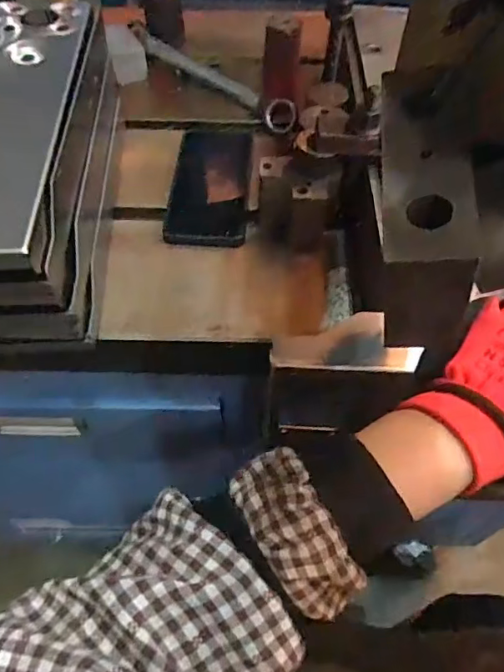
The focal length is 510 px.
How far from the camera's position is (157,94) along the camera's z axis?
0.65 m

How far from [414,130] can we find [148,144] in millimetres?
485

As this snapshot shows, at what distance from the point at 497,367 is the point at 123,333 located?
284 millimetres

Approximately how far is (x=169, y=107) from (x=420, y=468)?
56.0cm

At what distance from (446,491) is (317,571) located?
0.08 m

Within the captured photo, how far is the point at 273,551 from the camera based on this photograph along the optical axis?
0.23 m

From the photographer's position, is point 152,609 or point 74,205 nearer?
point 152,609

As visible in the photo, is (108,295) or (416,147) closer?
(416,147)

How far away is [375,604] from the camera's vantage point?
41.68 inches

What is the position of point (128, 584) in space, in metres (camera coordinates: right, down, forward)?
(-0.052, 0.105, 0.217)

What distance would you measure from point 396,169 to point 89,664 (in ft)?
0.64

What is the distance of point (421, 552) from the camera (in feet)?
3.32

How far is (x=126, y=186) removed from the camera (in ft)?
1.76

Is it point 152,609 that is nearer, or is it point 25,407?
point 152,609

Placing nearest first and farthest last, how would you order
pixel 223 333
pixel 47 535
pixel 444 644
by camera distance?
pixel 223 333, pixel 444 644, pixel 47 535

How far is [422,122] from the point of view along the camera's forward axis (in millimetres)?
144

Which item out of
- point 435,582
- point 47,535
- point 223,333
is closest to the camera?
point 223,333

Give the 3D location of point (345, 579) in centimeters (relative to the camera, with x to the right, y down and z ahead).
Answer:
(4.2, 11.1, 23.3)

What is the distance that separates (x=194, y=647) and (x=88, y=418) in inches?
13.86

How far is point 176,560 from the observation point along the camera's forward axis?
0.23 meters

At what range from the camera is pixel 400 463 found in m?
0.26

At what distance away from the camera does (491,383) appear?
11.02 inches

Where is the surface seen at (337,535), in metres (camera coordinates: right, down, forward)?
(0.040, 0.093, 0.238)
